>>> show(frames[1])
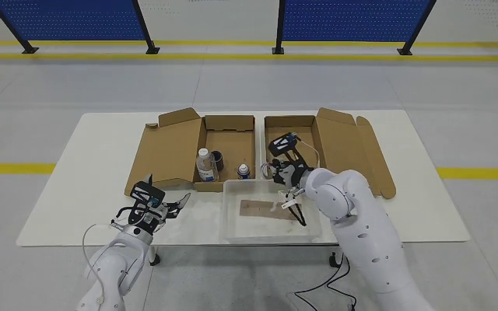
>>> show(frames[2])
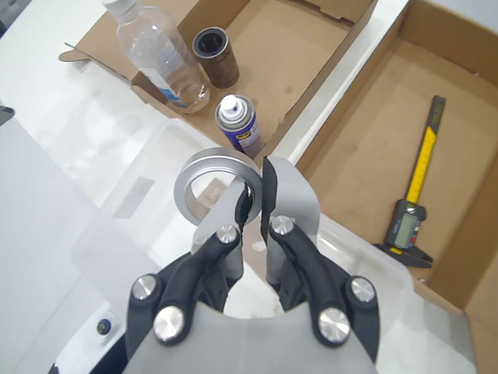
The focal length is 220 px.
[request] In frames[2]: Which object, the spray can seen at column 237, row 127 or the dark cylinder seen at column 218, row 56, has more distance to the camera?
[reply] the dark cylinder
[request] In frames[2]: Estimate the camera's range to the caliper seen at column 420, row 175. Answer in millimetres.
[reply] about 273 millimetres
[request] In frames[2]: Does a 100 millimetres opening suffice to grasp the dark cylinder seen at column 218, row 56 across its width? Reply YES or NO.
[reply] YES
